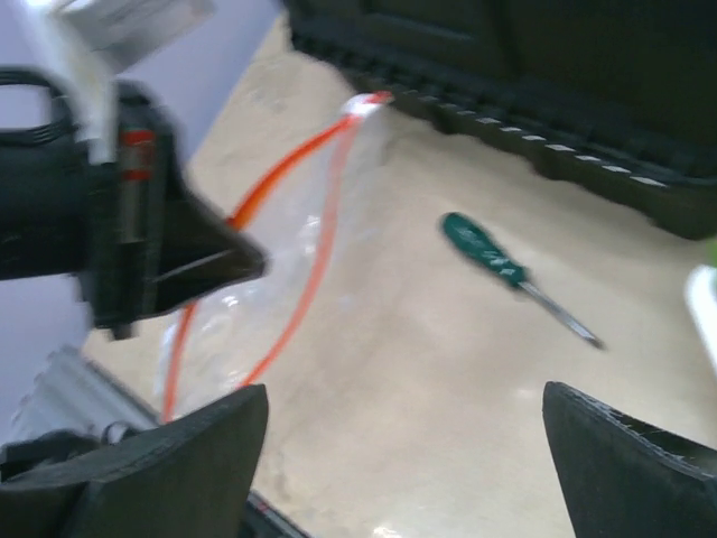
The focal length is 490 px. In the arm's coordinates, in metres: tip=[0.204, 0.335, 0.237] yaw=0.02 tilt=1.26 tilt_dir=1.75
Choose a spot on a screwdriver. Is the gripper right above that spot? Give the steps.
Screwdriver: at (468, 235)
Spot straight below the gripper: (552, 465)
Offset right in the image ~ -0.035 m
Offset up in the image ~ 0.172 m
Image right, in the arm's axes = (cos(yaw), sin(yaw)) = (cos(0.02), sin(0.02)) = (1.000, 0.020)
Image up, in the arm's axes = (-sin(yaw), cos(yaw)) = (-0.020, 1.000)
Move = offset right * image right + offset up * image up = -0.035 * (1.000, 0.020) + 0.172 * (-0.020, 1.000) = (-0.038, 0.171) m
New position = tip + move = (0.204, 0.335) + (-0.038, 0.171) = (0.166, 0.506) m
Length of the move = sqrt((-0.038)**2 + 0.171**2) = 0.175 m
Lined up (within 0.02 m)? 0.175 >= 0.02, so no
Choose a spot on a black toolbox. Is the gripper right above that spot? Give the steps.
Black toolbox: at (650, 95)
Spot straight below the gripper: (552, 465)
Offset right in the image ~ 0.098 m
Offset up in the image ~ 0.145 m
Image right, in the arm's axes = (cos(yaw), sin(yaw)) = (cos(0.02), sin(0.02)) = (1.000, 0.020)
Image up, in the arm's axes = (-sin(yaw), cos(yaw)) = (-0.020, 1.000)
Move = offset right * image right + offset up * image up = 0.098 * (1.000, 0.020) + 0.145 * (-0.020, 1.000) = (0.095, 0.147) m
New position = tip + move = (0.204, 0.335) + (0.095, 0.147) = (0.299, 0.482) m
Length of the move = sqrt(0.095**2 + 0.147**2) = 0.175 m
Lined up (within 0.02 m)? 0.175 >= 0.02, so no
